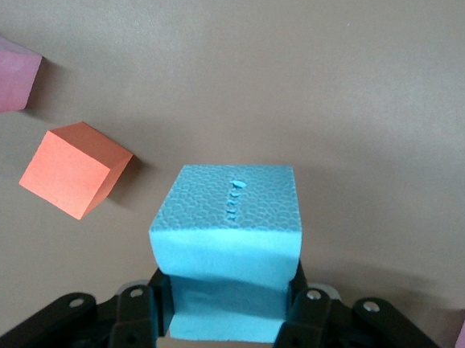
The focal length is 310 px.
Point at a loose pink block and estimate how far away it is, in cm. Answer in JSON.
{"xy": [13, 83], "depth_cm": 28.5}
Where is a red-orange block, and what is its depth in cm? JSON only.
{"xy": [73, 169], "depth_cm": 27.4}
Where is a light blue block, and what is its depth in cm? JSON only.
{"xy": [226, 235], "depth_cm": 11.7}
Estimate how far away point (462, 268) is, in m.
0.374
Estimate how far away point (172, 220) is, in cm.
12.2
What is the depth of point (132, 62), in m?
0.309
